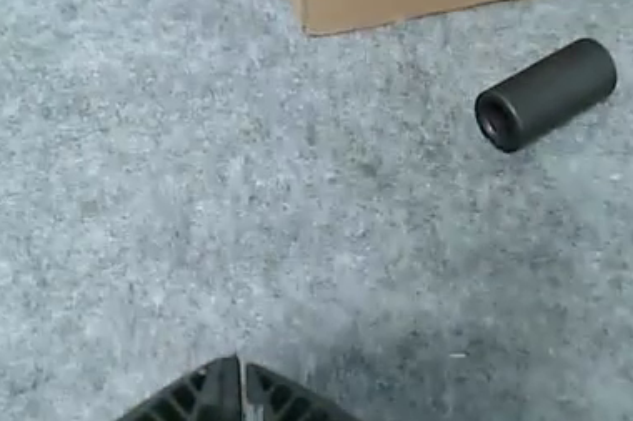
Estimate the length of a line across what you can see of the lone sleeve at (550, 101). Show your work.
Actual size ~ 1.8 cm
Edges: (530, 65), (563, 124)
Size in pixels = sqrt((563 - 530)**2 + (124 - 65)**2) = 68 px
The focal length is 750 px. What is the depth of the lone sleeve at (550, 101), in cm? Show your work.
Distance = focal length * actual size / size in pixels = 750 * 1.8 / 68 = 19.9 cm
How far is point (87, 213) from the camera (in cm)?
19.9
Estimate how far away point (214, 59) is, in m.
0.221
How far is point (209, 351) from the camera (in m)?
0.182
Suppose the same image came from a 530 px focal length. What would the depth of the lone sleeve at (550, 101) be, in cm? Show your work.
Distance = focal length * actual size / size in pixels = 530 * 1.8 / 68 = 14.0 cm
